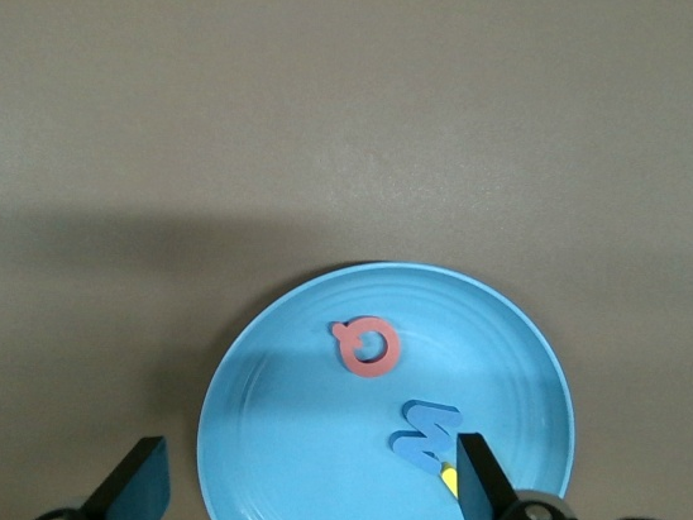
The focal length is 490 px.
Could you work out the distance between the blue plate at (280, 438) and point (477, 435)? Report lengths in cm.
About 14.7 centimeters

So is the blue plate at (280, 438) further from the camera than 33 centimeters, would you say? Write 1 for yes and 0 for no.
0

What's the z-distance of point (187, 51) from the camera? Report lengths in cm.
About 25.1 centimeters

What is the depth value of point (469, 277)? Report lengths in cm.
About 24.9 centimeters

